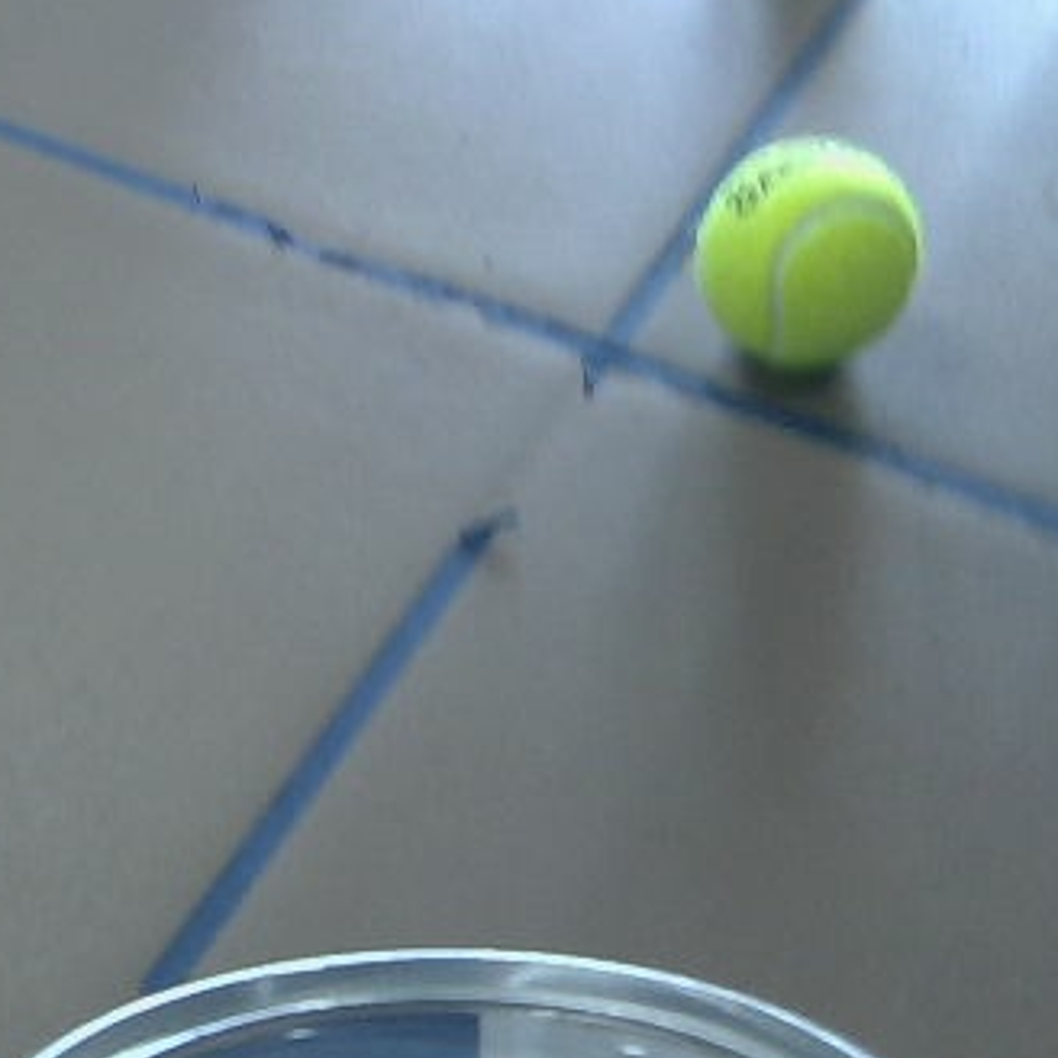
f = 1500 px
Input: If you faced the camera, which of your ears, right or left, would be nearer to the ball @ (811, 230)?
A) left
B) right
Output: A)
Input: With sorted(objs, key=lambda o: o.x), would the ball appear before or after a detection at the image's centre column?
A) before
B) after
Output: B)
